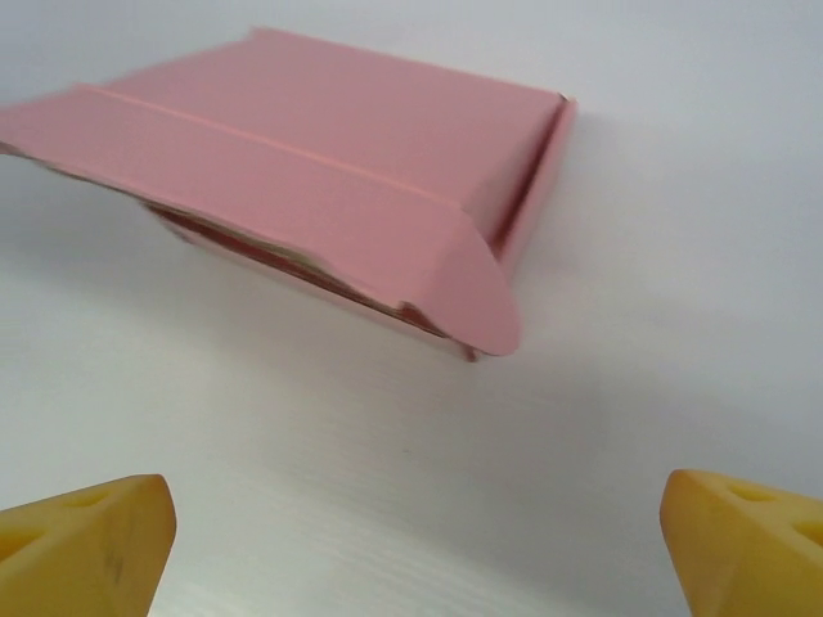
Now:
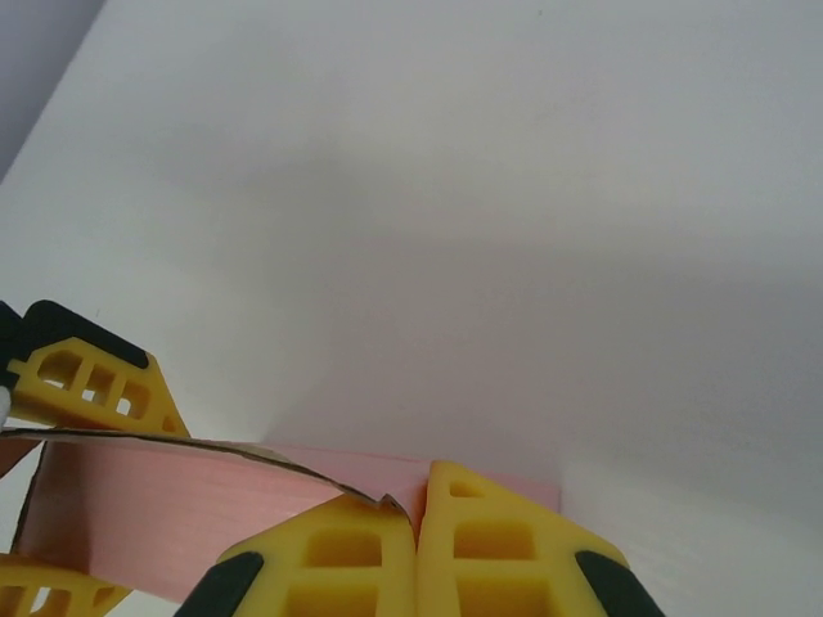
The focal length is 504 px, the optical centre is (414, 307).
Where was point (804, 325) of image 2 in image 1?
[660, 145]
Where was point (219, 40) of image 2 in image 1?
out of view
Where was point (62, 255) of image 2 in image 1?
out of view
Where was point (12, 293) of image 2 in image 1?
out of view
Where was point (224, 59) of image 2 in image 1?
out of view
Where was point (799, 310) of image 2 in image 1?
[657, 135]
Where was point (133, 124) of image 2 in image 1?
out of view
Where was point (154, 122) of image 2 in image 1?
out of view
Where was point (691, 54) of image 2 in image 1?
out of view
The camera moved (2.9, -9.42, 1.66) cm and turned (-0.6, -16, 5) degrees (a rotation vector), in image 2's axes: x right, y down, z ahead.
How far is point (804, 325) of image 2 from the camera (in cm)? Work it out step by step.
Same point in image 1: (660, 145)
Lens distortion: small
With the camera's turn undone = (660, 145) rotated by (0.6, 16, -5) degrees = (849, 73)
Disparity in y = 73 - 325 = -252 px
Pixels from centre = 73 - 307 = -234 px
Depth = (focal length * move down - pixels from centre * move ahead) / disparity = (504 * (-9.42) - (-234) * 1.66) / (-252) = (-4747.68 - (-388.44)) / (-252) = -4359.24 / (-252) = 17.3 cm
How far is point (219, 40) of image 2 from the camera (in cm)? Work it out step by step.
Same point in image 1: out of view, so can't triangulate
Depth by eye ~ 42.0 cm
